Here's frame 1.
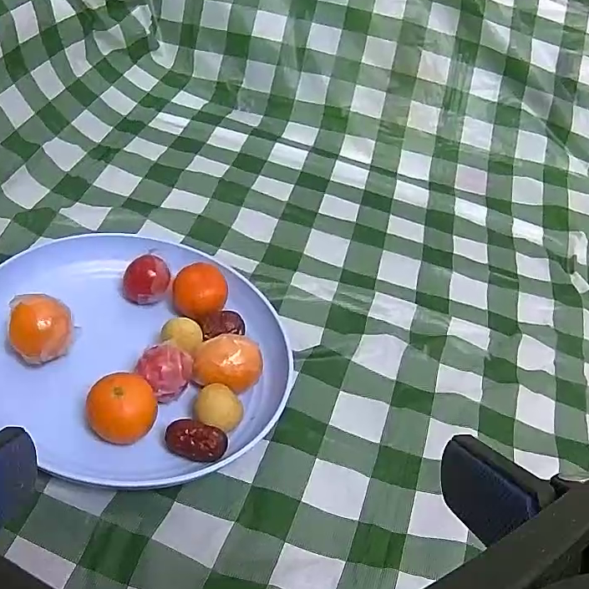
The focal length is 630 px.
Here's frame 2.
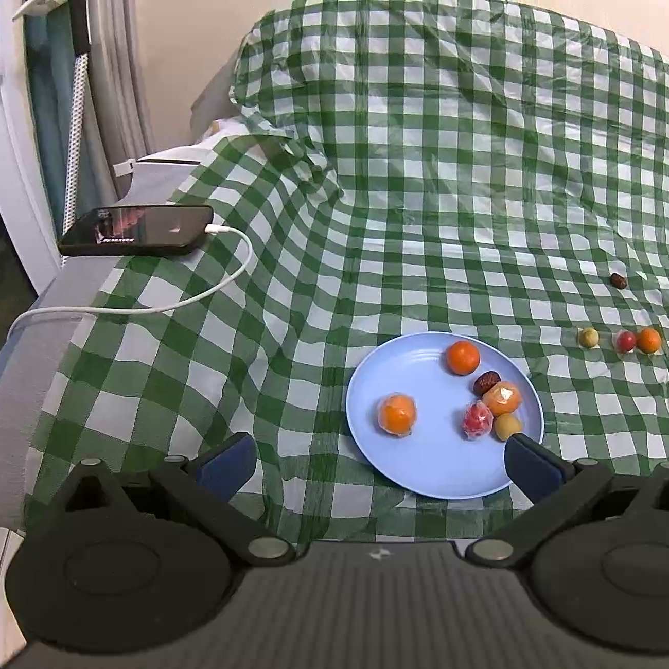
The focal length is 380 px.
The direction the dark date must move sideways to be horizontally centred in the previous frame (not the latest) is right.
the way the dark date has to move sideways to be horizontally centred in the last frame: left.
